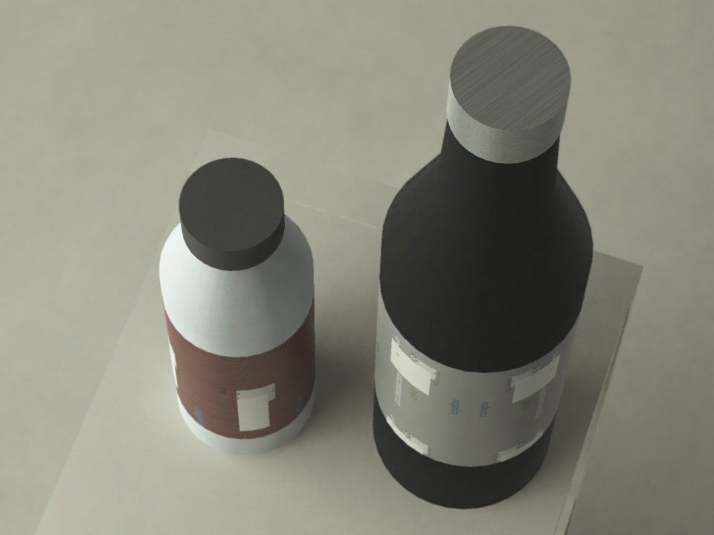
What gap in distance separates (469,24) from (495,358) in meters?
0.674

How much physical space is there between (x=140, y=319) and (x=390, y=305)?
0.156 metres

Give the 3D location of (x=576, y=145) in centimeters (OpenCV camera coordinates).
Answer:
(12.0, -6.7, 128.6)

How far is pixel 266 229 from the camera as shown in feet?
2.185

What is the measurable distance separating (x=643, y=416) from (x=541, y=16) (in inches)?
9.67

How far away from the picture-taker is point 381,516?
0.776 meters

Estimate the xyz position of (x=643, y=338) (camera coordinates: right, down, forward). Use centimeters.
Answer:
(15.1, 3.7, 123.6)

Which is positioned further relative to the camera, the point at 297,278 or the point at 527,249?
the point at 297,278

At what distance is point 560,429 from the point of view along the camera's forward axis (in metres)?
0.790

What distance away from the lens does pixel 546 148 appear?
591 mm

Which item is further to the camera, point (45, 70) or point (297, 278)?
point (45, 70)

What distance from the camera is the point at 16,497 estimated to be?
1.194 m

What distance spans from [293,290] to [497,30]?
0.138 m

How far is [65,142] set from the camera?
4.208 ft

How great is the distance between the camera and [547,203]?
0.624 metres

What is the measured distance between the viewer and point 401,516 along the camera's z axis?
0.776 meters

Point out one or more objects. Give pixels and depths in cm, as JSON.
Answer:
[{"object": "bottle", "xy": [482, 282], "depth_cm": 63.7}]

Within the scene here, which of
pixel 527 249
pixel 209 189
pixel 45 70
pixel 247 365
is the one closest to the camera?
pixel 527 249
